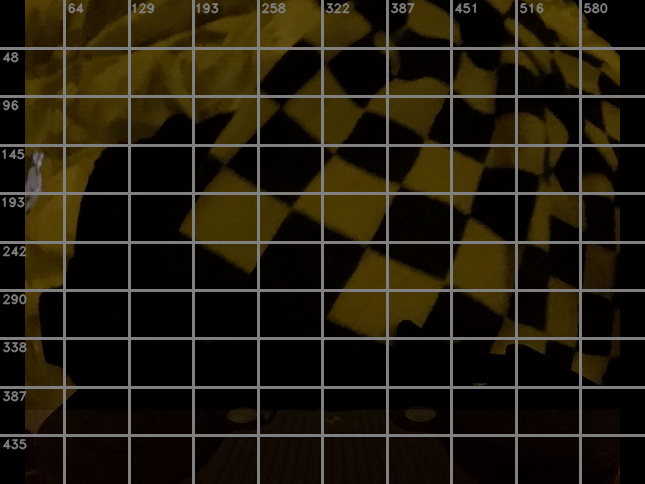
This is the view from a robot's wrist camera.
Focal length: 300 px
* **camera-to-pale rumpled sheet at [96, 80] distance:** 22.4 centimeters.
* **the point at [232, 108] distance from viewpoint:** 23.3 centimeters.
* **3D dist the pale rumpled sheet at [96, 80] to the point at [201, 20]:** 13.2 centimeters.
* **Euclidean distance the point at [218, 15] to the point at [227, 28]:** 2.6 centimeters.
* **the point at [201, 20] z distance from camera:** 22.7 centimeters.
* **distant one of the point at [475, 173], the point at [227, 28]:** The point at [227, 28].
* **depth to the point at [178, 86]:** 23.7 centimeters.
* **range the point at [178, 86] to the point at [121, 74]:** 7.5 centimeters.
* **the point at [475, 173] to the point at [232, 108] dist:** 19.9 centimeters.
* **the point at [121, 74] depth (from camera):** 22.3 centimeters.
